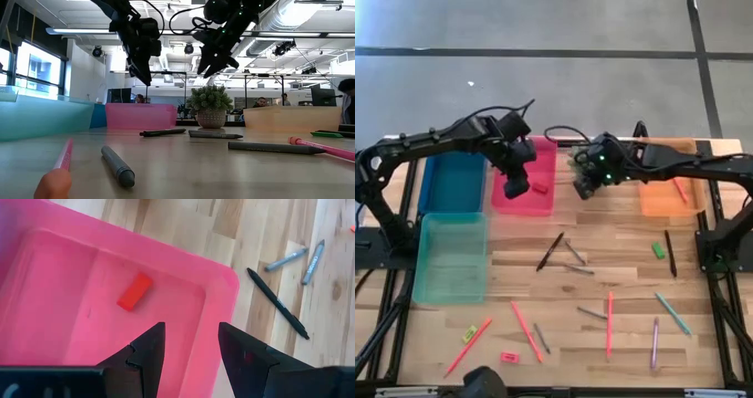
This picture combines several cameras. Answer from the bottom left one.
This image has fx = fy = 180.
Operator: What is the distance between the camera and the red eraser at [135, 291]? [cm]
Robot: Approx. 22.6 centimetres
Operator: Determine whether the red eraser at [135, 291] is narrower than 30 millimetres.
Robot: Yes
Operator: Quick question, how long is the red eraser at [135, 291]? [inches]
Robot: Approx. 2.0 inches
